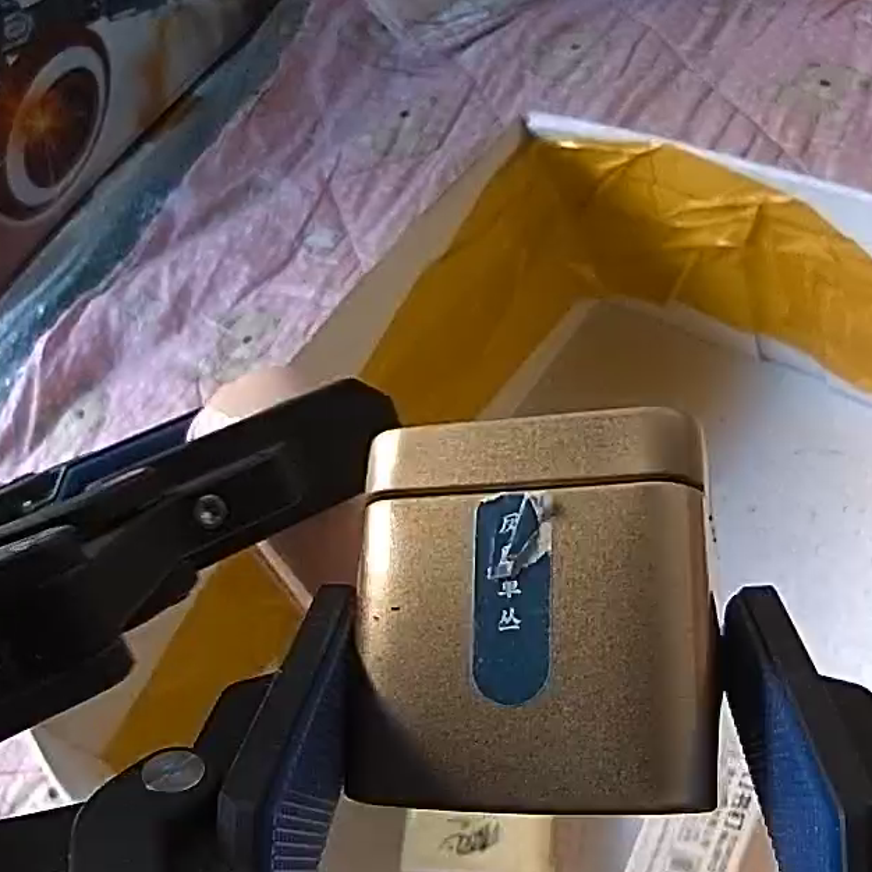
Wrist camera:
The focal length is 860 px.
**Question:** Camera-wise, the box near (864, 355) or the gold tin, which is closer? Format: JSON
**Answer:** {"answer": "gold tin"}

**Question:** How wide does the hand have to open to take the gold tin in meters? Format: JSON
**Answer:** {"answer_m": 0.04}

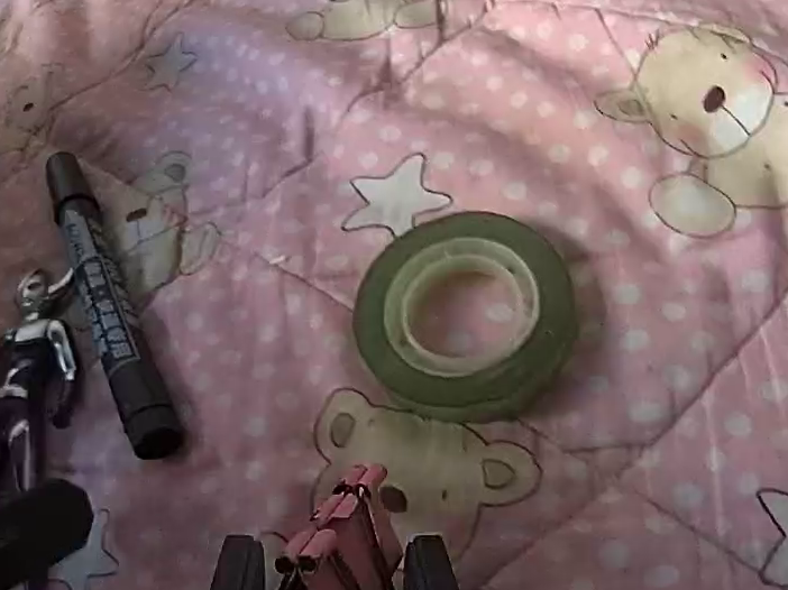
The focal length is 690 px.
**Question:** Camera-wise, the tape roll or the binder clip near (337, 568), which is closer? Format: JSON
**Answer:** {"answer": "binder clip"}

**Question:** How wide does the hand have to open to take the tape roll in meters? Format: JSON
**Answer:** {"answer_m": 0.05}

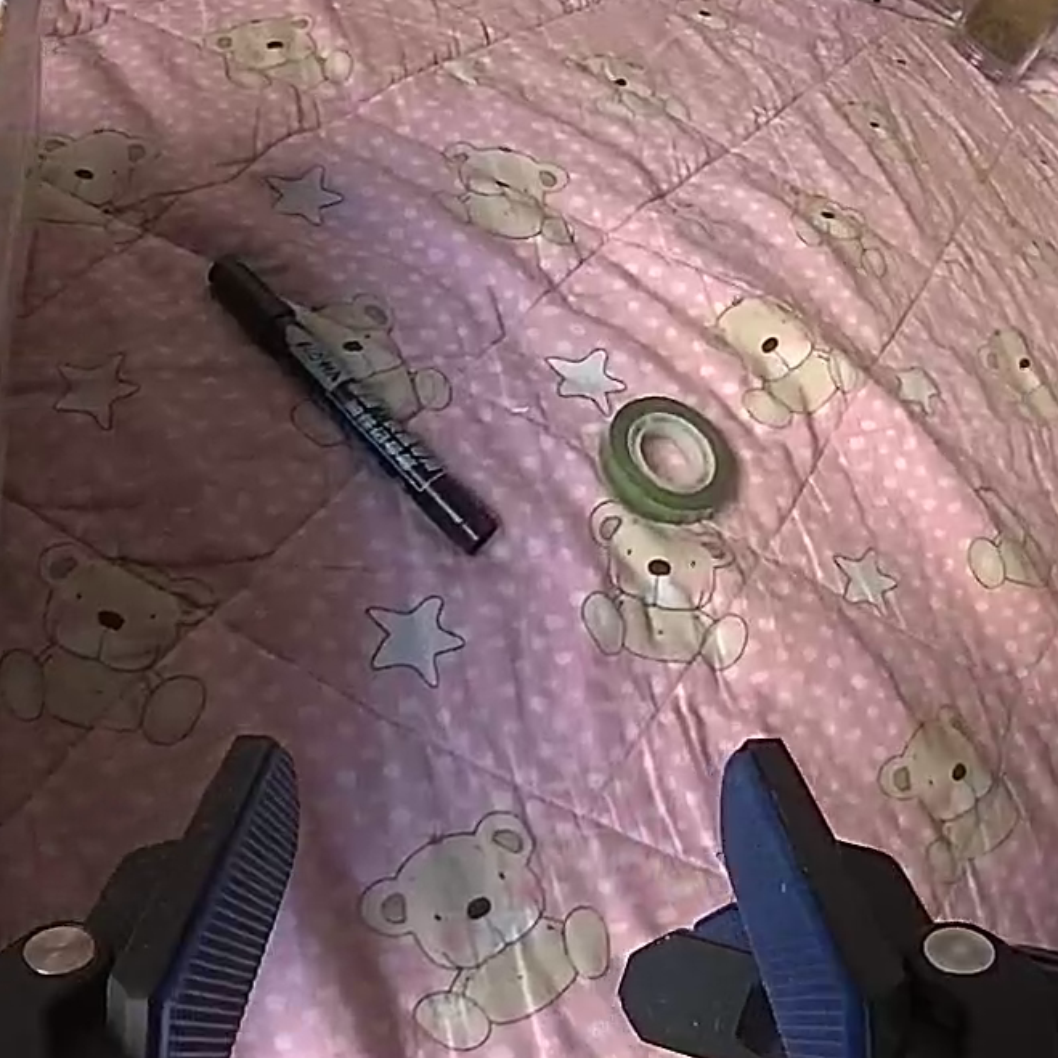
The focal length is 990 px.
**Question:** Camera-wise, the black marker or the pink bedspread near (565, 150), which is closer? Format: JSON
**Answer:** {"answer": "black marker"}

